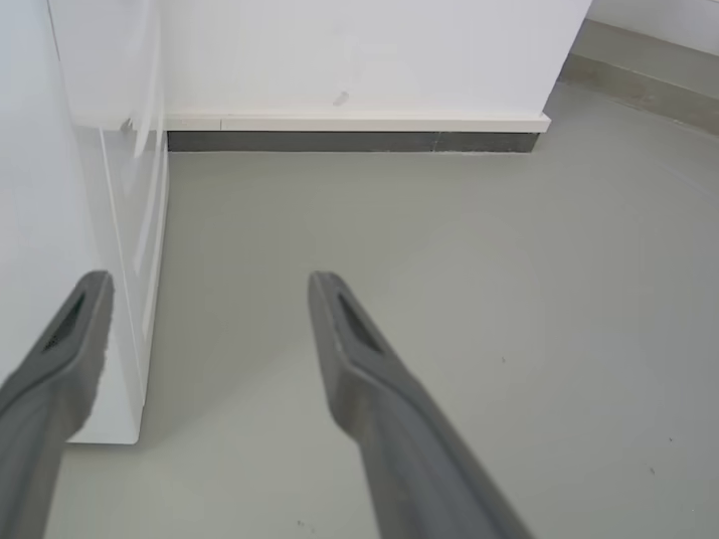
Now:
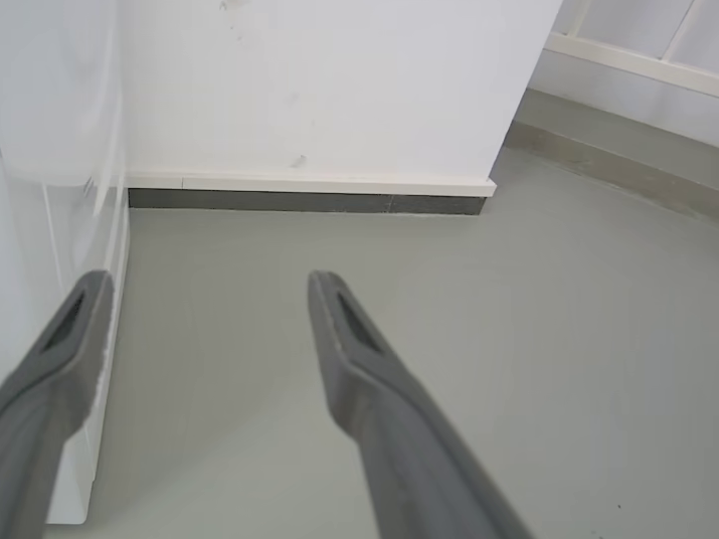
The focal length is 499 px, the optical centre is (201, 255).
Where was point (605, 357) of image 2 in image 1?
[662, 295]
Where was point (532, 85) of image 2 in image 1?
[591, 16]
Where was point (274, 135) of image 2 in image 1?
[315, 70]
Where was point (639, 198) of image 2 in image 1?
[704, 134]
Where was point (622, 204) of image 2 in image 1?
[686, 141]
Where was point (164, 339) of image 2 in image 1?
[206, 277]
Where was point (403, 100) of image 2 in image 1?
[454, 28]
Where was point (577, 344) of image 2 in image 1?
[632, 282]
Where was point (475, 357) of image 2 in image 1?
[523, 295]
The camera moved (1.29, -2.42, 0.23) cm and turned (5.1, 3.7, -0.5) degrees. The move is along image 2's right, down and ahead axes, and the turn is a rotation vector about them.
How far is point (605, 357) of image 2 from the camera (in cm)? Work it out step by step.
Match in image 1: (662, 295)
Lens distortion: too large to triangulate
Depth ≈ 70.0 cm
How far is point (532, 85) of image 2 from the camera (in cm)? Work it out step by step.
Match in image 1: (591, 16)
Lens distortion: too large to triangulate
Depth ≈ 137.5 cm
